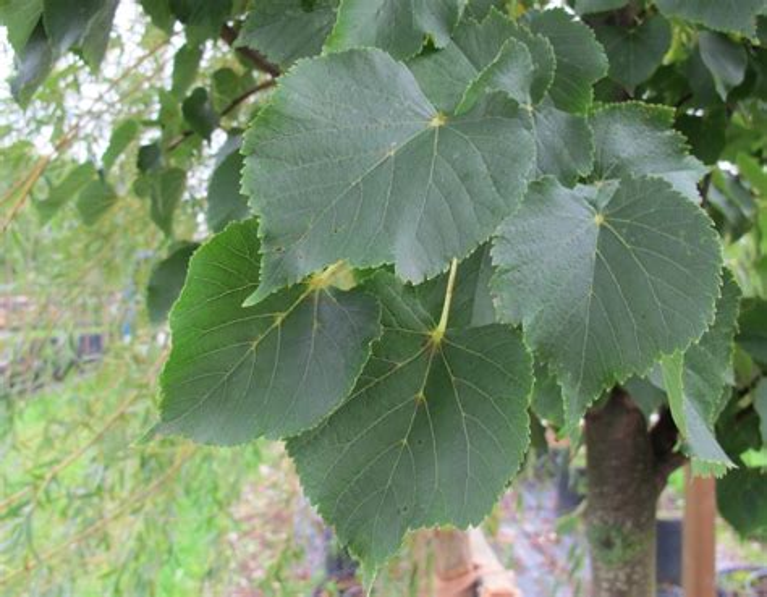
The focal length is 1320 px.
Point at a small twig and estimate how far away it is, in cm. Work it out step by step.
Pixel: (225, 110)
Edge pixels: (169, 148), (275, 80)
Apparent size = sqrt((275 - 169)^2 + (148 - 80)^2) = 126 px
Actual size: about 7.7 cm
Depth = focal length * actual size / apparent size = 1320 * 7.7 / 126 = 80.7 cm
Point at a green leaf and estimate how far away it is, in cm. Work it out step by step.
Pixel: (418, 429)
Edge pixels: (340, 539), (495, 326)
Apparent size = sqrt((495 - 340)^2 + (539 - 326)^2) = 263 px
Actual size: about 10.6 cm
Depth = focal length * actual size / apparent size = 1320 * 10.6 / 263 = 53.2 cm
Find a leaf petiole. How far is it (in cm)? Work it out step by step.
Pixel: (445, 304)
Edge pixels: (437, 343), (457, 259)
Apparent size = sqrt((457 - 437)^2 + (343 - 259)^2) = 86 px
Actual size: about 3.5 cm
Depth = focal length * actual size / apparent size = 1320 * 3.5 / 86 = 53.7 cm
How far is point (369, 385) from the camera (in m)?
0.535
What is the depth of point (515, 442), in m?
0.522
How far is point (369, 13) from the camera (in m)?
0.528
